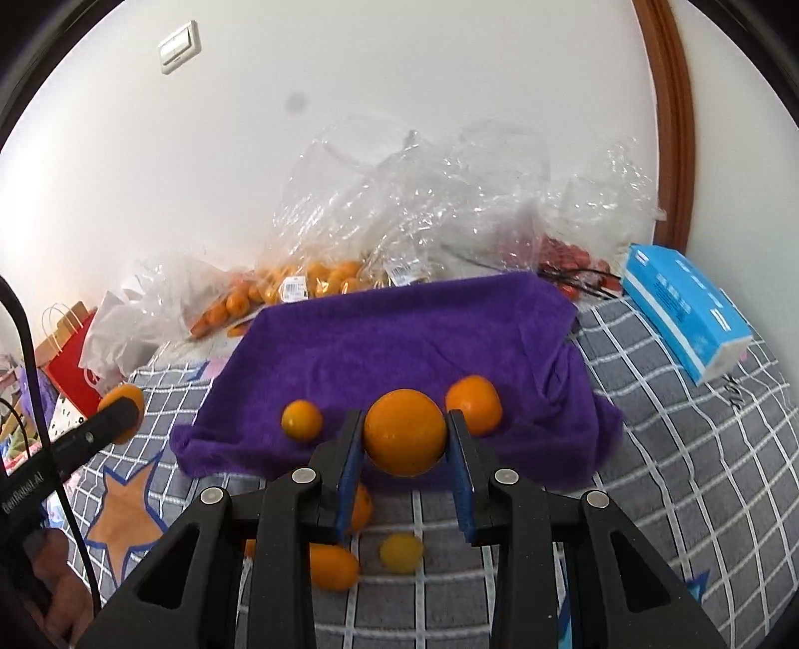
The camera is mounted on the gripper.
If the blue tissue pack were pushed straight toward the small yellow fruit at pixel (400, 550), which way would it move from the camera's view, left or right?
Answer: Left.
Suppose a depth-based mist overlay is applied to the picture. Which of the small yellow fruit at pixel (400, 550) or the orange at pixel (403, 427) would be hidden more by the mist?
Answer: The small yellow fruit.
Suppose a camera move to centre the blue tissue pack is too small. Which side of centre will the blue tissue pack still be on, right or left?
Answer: Right.
